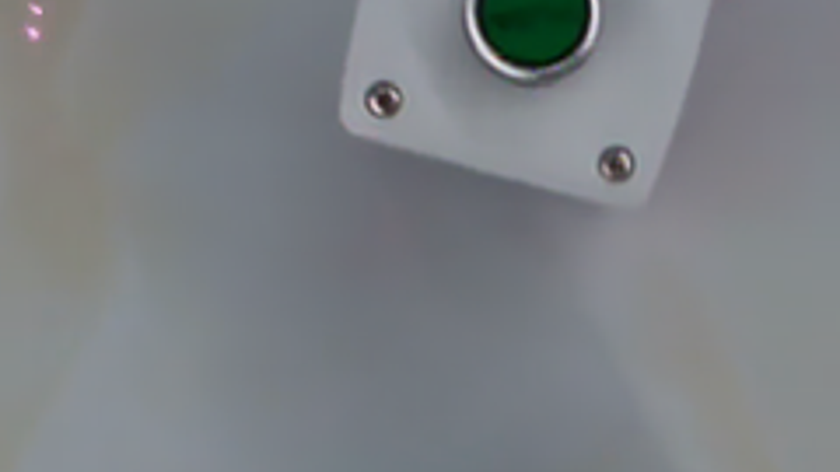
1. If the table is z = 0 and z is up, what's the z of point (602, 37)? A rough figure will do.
3 inches
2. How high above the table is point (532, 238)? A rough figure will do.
0 inches
